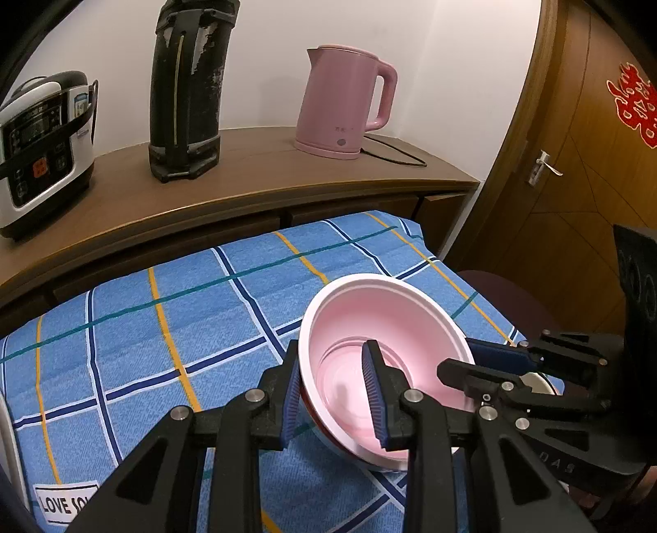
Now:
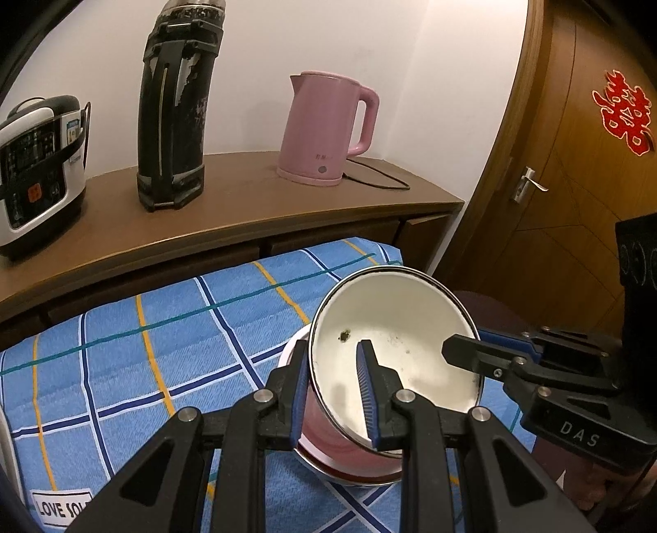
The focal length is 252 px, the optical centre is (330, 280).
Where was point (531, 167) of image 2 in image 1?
[546, 151]
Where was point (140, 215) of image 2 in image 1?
[152, 186]
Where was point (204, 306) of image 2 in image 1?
[223, 277]
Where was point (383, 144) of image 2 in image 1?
[398, 122]
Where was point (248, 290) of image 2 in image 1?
[270, 260]
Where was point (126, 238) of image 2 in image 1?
[138, 208]
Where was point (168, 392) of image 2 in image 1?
[185, 370]
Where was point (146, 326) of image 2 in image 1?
[160, 299]
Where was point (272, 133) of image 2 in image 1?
[287, 110]
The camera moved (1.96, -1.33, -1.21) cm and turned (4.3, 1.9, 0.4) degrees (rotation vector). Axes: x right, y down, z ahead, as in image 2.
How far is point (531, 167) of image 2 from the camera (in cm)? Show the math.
Match in image 1: (546, 151)
Lens distortion: too large to triangulate
Estimated depth ≈ 64.2 cm
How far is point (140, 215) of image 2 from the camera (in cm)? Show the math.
Match in image 1: (152, 186)
Lens distortion: too large to triangulate
Estimated depth ≈ 26.3 cm
